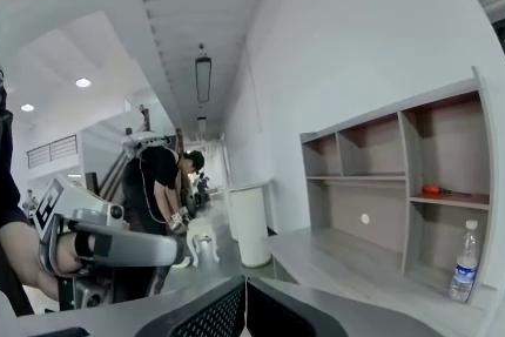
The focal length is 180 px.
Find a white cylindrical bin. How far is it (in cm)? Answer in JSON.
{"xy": [247, 201], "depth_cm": 140.7}
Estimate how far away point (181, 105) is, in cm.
293.0
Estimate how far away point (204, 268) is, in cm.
154.5
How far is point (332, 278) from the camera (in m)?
0.533
